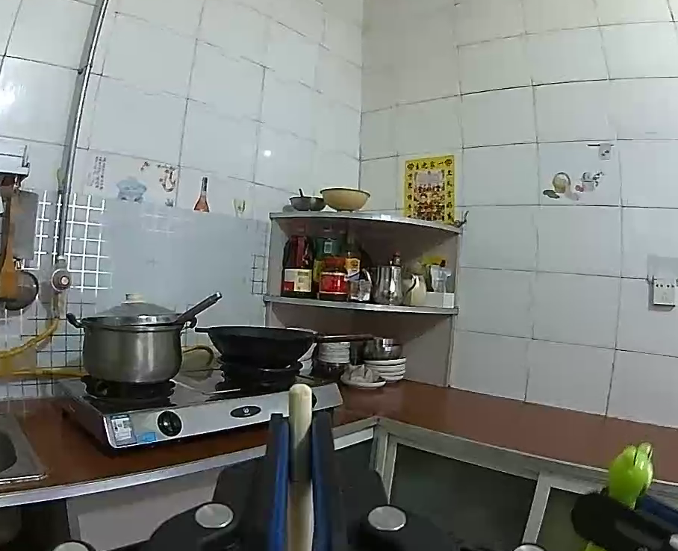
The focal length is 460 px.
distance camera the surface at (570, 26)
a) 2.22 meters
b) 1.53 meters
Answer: b
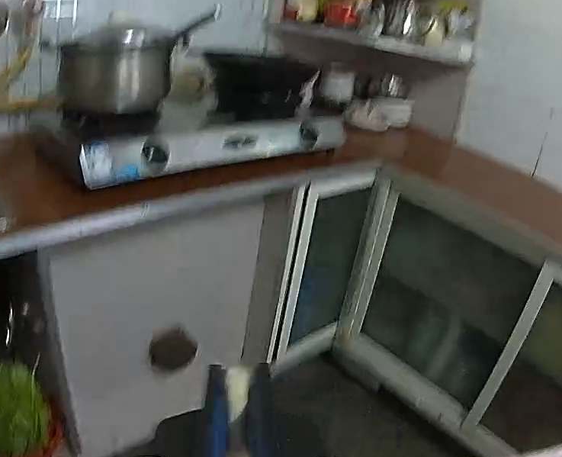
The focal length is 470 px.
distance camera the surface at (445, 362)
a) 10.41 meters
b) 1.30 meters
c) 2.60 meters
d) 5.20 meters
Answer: b
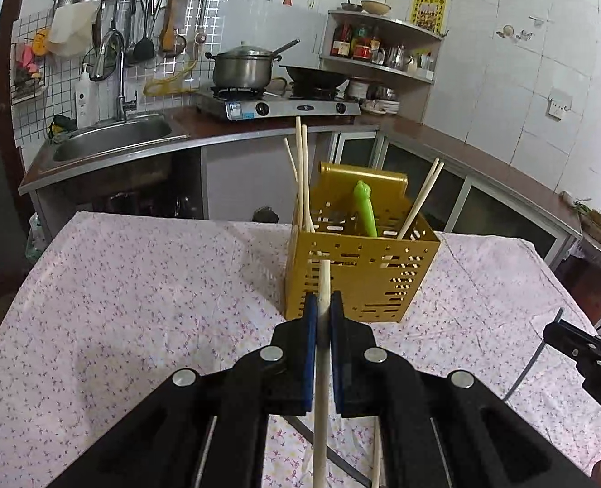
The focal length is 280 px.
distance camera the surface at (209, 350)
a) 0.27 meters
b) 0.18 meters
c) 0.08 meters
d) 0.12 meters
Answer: a
